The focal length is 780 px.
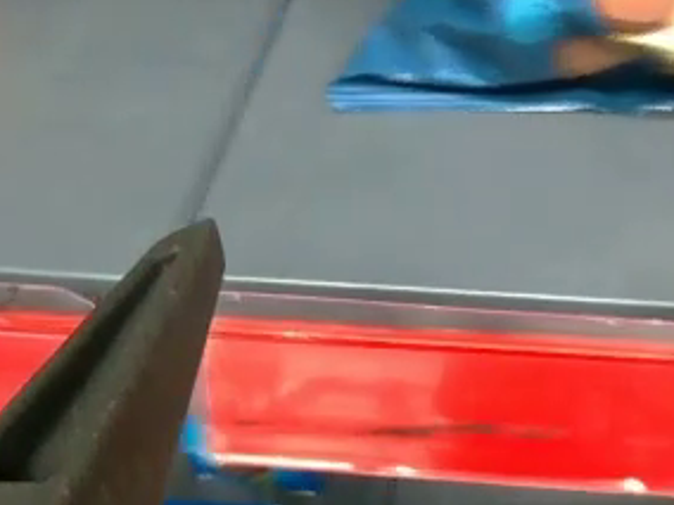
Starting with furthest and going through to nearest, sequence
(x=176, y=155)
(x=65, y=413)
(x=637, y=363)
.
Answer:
(x=176, y=155)
(x=637, y=363)
(x=65, y=413)

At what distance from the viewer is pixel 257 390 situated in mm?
193

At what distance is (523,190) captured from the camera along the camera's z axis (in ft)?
0.65

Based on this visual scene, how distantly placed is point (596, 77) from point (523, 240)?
0.187 feet

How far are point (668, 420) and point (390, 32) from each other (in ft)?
0.43

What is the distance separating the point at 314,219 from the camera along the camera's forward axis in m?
0.20

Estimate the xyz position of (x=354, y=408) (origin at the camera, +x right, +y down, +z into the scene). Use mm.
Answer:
(5, 38, 189)

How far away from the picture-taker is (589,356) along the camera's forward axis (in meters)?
0.17

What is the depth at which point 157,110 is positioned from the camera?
24.4 centimetres

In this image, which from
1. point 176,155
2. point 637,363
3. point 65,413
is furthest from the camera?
point 176,155

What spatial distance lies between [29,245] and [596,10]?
0.15 m

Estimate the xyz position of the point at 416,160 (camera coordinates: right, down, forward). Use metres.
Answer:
(0.022, -0.025, 0.213)

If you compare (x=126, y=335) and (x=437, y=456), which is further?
(x=437, y=456)

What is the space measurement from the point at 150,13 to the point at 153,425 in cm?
21.1

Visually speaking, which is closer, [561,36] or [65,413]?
[65,413]

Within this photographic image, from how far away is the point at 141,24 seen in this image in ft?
0.90

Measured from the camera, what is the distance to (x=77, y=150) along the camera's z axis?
23.7 cm

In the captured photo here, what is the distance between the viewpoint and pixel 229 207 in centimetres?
21.2

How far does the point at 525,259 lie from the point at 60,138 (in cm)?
14.1

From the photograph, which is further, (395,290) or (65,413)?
(395,290)

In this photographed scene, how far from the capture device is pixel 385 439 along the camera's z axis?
190 millimetres

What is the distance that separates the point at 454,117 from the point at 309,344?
0.08 metres

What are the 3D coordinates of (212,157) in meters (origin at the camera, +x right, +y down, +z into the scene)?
(-0.034, -0.027, 0.227)
